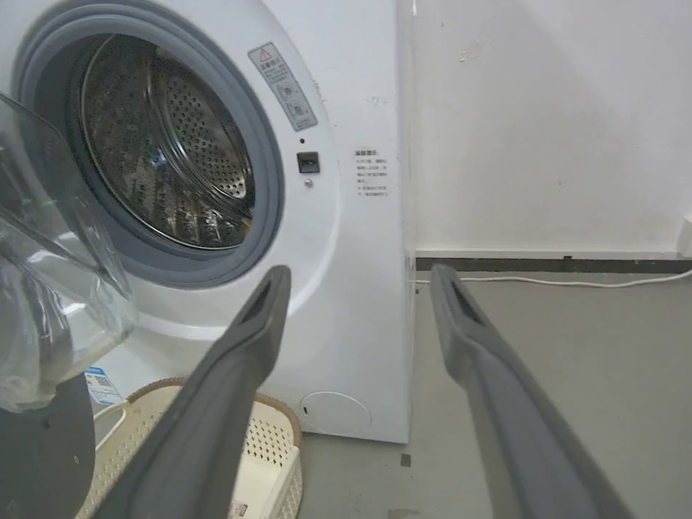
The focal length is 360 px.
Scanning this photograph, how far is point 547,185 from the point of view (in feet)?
2.69

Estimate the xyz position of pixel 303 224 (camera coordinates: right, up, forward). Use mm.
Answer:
(-48, 40, 403)

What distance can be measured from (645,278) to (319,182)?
92.9 cm

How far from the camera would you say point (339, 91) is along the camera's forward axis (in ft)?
1.00

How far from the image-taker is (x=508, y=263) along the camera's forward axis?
3.064ft

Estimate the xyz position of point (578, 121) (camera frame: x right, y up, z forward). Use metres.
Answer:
(0.503, 0.300, 0.741)

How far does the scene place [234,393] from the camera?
7.3cm

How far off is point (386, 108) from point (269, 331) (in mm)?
268

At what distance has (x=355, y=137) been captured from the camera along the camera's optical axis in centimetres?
32.2

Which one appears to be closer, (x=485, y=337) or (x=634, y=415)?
(x=485, y=337)

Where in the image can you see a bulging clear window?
(1, 238)

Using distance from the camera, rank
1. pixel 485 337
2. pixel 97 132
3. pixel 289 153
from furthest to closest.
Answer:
pixel 97 132 → pixel 289 153 → pixel 485 337

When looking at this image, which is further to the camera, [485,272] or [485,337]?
[485,272]

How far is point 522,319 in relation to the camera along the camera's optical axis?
0.81 meters

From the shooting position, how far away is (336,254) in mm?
393

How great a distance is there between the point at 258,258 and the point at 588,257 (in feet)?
2.77

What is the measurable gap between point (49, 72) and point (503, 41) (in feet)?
2.50

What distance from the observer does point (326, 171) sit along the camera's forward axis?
364 millimetres
